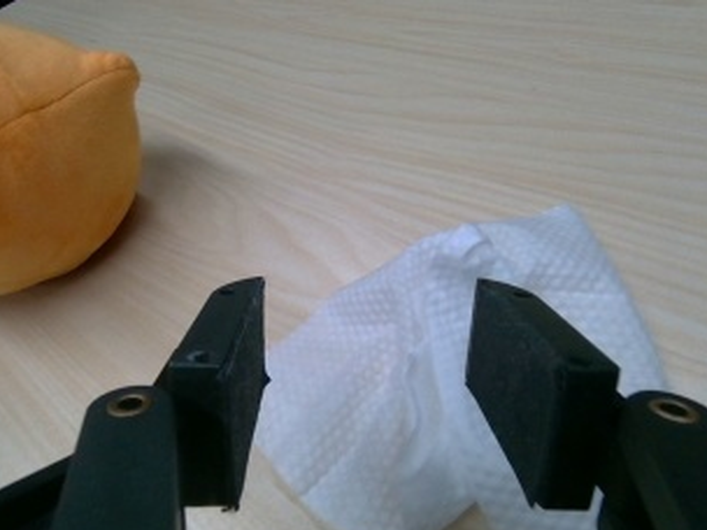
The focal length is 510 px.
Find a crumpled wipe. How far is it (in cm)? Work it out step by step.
Position in the image: (431, 370)
Endpoints: (457, 513), (462, 225)
Apparent size = sqrt((462 - 457)^2 + (513 - 225)^2) = 288 px
Actual size: about 7.9 cm
Distance = focal length * actual size / apparent size = 510 * 7.9 / 288 = 14.0 cm
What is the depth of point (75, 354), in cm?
20.8
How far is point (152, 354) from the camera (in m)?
0.199
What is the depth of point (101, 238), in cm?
22.4
